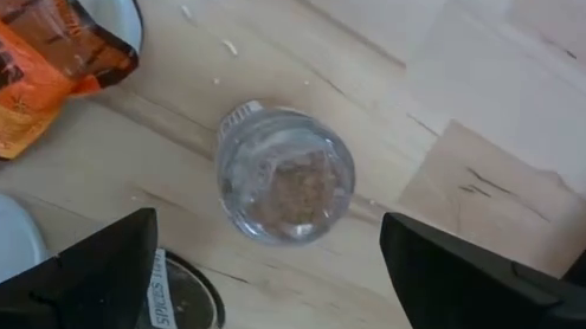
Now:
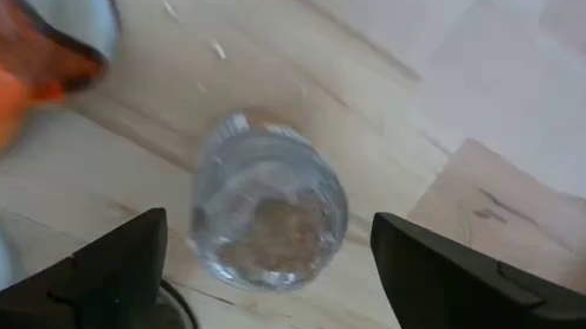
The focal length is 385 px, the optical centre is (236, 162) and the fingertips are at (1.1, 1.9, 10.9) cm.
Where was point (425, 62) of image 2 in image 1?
[411, 53]
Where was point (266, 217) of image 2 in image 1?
[286, 177]
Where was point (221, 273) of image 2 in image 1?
[250, 231]
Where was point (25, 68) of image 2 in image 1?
[70, 62]
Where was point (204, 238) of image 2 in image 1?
[233, 200]
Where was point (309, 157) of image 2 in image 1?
[320, 128]
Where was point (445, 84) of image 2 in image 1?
[429, 72]
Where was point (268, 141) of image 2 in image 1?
[282, 116]
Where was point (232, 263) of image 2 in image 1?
[259, 219]
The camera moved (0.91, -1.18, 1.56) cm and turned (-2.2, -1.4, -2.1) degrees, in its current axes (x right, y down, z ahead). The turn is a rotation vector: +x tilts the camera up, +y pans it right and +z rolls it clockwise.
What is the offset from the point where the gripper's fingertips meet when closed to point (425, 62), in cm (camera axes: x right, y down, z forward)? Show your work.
Match in image 1: (411, 53)
Lens distortion: small
With the camera's turn undone = (411, 53) rotated by (2.2, 1.4, 2.1) degrees = (429, 42)
Parallax in y = 42 - 62 = -20 px
Pixels from centre = 42 - 162 = -120 px
Depth = (focal length * move down - pixels from centre * move ahead) / parallax = (385 * (-1.18) - (-120) * 1.56) / (-20) = (-454.3 - (-187.2)) / (-20) = -267.1 / (-20) = 13.4 cm
Right of the camera = (x - centre x) * depth / focal length = (425 - 236) * 13.4 / 385 = 6.6 cm
Down from the camera = (y - centre y) * depth / focal length = (62 - 162) * 13.4 / 385 = -3.5 cm
Offset = (right, down, depth) - fingertips = (6.6, -3.5, 13.4) - (1.1, 1.9, 10.9) = (5.5, -5.4, 2.5) cm
Between the fingers? no
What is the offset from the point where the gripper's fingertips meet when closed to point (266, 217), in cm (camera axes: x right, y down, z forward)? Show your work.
Match in image 1: (286, 177)
Lens distortion: small
With the camera's turn undone = (286, 177) rotated by (2.2, 1.4, 2.1) degrees = (295, 164)
Parallax in y = 164 - 217 = -53 px
Pixels from centre = 164 - 162 = 2 px
Depth = (focal length * move down - pixels from centre * move ahead) / parallax = (385 * (-1.18) - 2 * 1.56) / (-53) = (-454.3 - 3.12) / (-53) = -457.42 / (-53) = 8.6 cm
Right of the camera = (x - centre x) * depth / focal length = (266 - 236) * 8.6 / 385 = 0.7 cm
Down from the camera = (y - centre y) * depth / focal length = (217 - 162) * 8.6 / 385 = 1.2 cm
Offset = (right, down, depth) - fingertips = (0.7, 1.2, 8.6) - (1.1, 1.9, 10.9) = (-0.4, -0.7, -2.3) cm
Between the fingers? maybe
